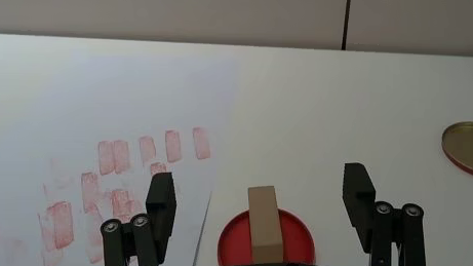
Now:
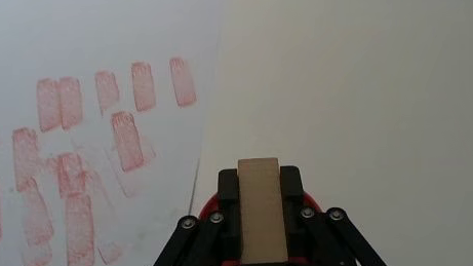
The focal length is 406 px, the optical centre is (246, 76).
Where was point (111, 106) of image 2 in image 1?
[150, 159]
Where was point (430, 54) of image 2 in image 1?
[384, 125]
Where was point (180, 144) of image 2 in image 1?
[197, 184]
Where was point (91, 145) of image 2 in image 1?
[136, 184]
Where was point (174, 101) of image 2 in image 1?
[195, 156]
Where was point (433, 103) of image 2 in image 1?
[383, 159]
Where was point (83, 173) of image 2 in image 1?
[130, 201]
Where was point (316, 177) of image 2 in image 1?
[294, 206]
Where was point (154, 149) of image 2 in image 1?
[179, 187]
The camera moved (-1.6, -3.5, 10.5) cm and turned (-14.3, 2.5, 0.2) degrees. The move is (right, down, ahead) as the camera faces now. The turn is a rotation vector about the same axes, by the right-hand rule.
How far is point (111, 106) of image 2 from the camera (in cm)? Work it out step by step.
Same point in image 1: (150, 159)
Lens distortion: small
With the camera's turn undone = (150, 159) rotated by (14.3, -2.5, -0.2) degrees = (133, 57)
Disparity in y = 57 - 106 = -49 px
Pixels from centre = 57 - 76 = -19 px
Depth = (focal length * move down - pixels from centre * move ahead) / disparity = (406 * (-3.5) - (-19) * 10.5) / (-49) = (-1421 - (-199.5)) / (-49) = -1221.5 / (-49) = 24.9 cm
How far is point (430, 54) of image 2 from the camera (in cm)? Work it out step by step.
Same point in image 1: (384, 125)
Lens distortion: small
With the camera's turn undone = (384, 125) rotated by (14.3, -2.5, -0.2) degrees = (365, 23)
Disparity in x = 365 - 430 = -65 px
Pixels from centre = 365 - 246 = 119 px
Depth = (focal length * move right - pixels from centre * move ahead) / disparity = (406 * (-1.6) - 119 * 10.5) / (-65) = (-649.6 - 1249.5) / (-65) = -1899.1 / (-65) = 29.2 cm
